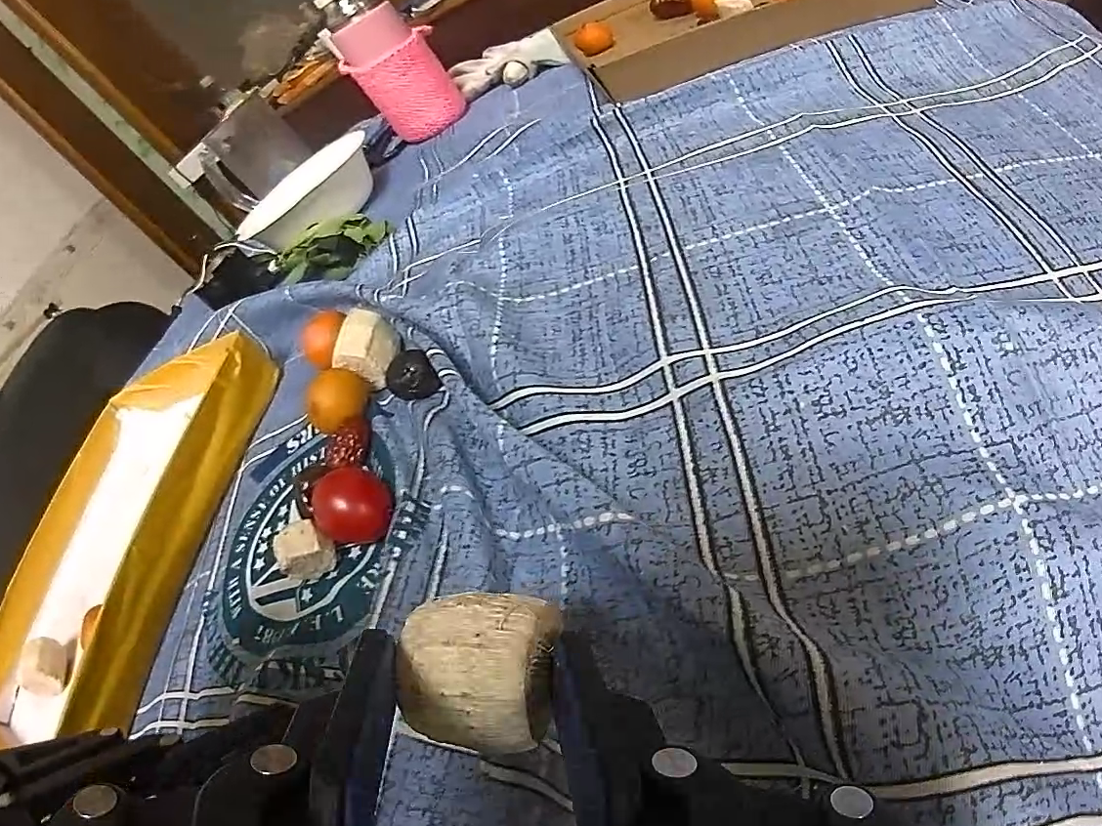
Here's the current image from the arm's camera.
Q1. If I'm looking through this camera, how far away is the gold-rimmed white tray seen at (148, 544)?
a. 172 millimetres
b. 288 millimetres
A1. b.

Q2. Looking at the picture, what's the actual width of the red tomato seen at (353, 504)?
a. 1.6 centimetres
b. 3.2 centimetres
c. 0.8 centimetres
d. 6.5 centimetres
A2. b.

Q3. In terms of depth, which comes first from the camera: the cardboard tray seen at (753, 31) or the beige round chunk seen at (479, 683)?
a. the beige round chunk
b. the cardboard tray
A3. a.

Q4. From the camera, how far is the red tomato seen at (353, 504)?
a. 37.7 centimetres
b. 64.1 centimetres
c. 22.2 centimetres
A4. c.

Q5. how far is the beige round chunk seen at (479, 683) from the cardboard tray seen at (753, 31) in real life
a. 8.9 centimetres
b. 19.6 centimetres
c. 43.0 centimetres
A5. c.

